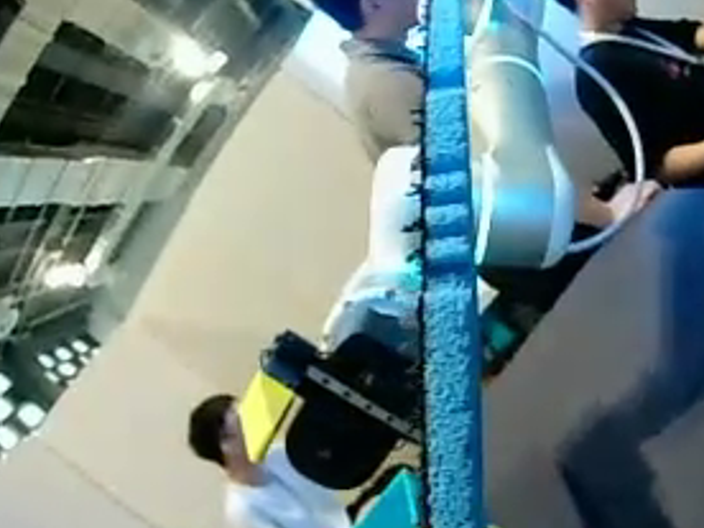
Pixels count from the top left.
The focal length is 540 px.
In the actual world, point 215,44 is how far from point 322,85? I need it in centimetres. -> 408.5 centimetres
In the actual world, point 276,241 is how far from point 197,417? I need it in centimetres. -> 104.0 centimetres
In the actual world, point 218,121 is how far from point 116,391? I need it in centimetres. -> 410.6 centimetres
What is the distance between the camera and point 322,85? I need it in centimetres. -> 224.5 centimetres
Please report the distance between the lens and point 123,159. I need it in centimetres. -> 571.7 centimetres
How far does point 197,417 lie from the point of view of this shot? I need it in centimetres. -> 167.1 centimetres
